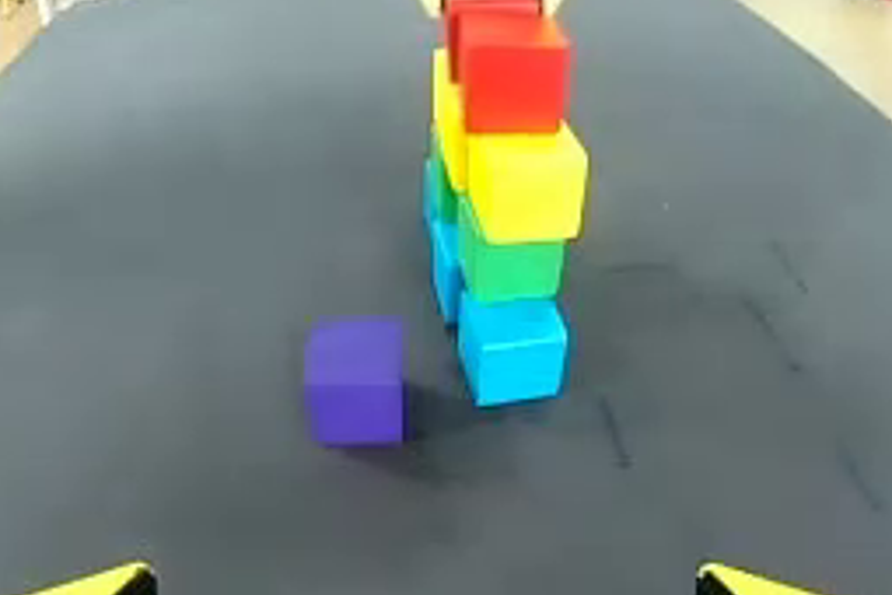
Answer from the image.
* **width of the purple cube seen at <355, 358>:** 30 mm
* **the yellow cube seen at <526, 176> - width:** 36 mm
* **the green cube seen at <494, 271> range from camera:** 240 mm
